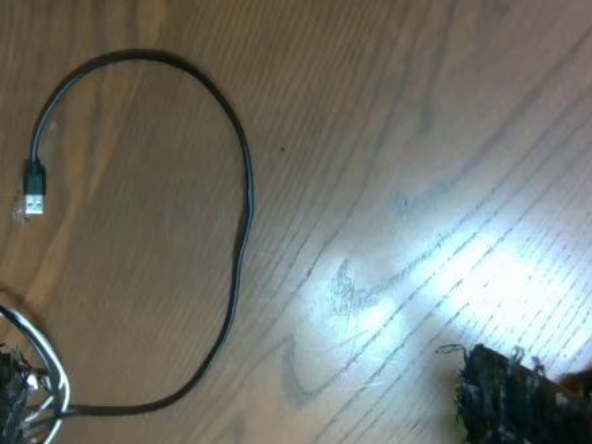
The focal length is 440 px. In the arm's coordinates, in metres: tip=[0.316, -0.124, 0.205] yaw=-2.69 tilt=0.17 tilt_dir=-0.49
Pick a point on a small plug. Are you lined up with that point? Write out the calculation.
Small plug: pixel (35, 172)
Going straight down, the gripper lands at: (267, 195)
Offset right in the image: about -0.165 m
Offset up in the image: about 0.013 m
Image right, in the arm's axes = (cos(yaw), sin(yaw)) = (cos(-2.69), sin(-2.69)) = (-0.900, -0.436)
Image up, in the arm's axes = (-sin(yaw), cos(yaw)) = (0.436, -0.900)
Move = offset right * image right + offset up * image up = -0.165 * (-0.900, -0.436) + 0.013 * (0.436, -0.900) = (0.154, 0.060) m
Target = tip + move = (0.316, -0.124) + (0.154, 0.060) = (0.470, -0.064) m
Length of the move = sqrt(0.154^2 + 0.060^2) = 0.165 m
Lined up (within 0.02 m)? 0.165 >= 0.02, so no
